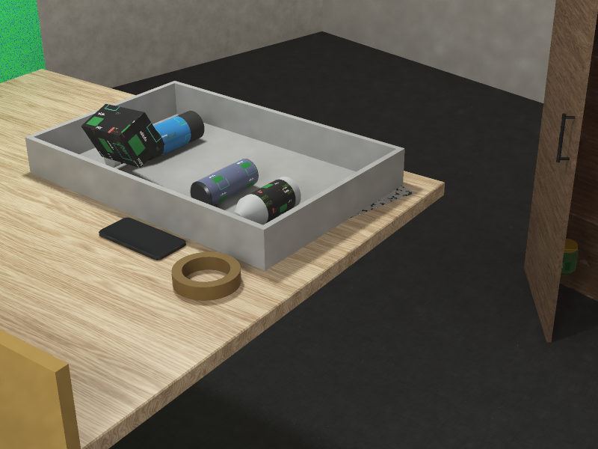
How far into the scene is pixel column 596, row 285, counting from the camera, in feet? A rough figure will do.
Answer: 11 ft
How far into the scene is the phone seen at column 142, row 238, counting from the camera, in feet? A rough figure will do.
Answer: 5 ft
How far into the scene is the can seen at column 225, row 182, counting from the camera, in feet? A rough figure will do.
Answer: 6 ft
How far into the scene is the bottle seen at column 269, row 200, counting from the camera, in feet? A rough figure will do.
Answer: 5 ft
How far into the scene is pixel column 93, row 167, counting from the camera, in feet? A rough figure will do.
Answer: 6 ft
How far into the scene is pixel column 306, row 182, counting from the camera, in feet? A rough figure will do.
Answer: 6 ft
